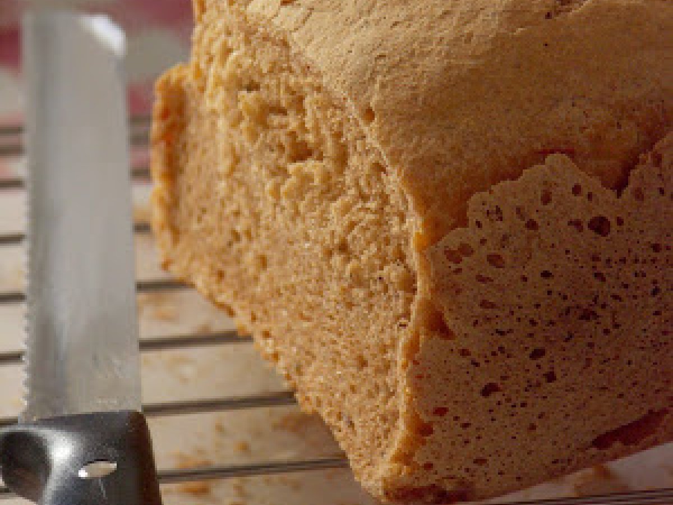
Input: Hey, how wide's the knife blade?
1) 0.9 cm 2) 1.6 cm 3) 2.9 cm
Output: 3) 2.9 cm
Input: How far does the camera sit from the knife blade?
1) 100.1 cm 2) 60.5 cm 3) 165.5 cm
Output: 2) 60.5 cm
